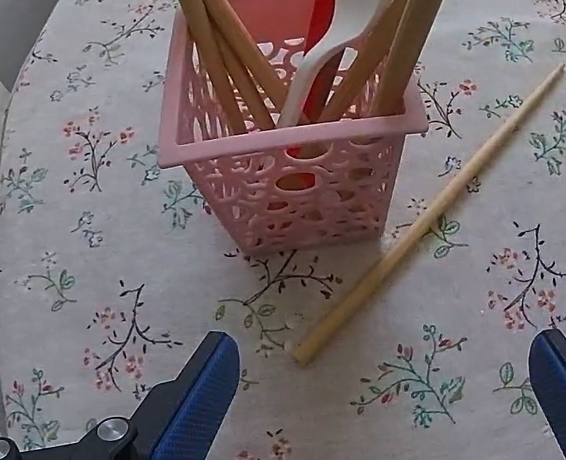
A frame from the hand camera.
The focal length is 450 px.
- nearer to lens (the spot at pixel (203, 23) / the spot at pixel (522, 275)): spot at pixel (203, 23)
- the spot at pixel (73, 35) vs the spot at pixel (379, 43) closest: spot at pixel (379, 43)
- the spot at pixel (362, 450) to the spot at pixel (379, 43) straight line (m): 0.163
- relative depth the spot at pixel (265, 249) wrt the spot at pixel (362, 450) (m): 0.033
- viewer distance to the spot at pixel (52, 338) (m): 0.217
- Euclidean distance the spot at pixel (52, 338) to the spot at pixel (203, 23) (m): 0.175
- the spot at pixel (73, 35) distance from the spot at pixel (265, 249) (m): 0.229
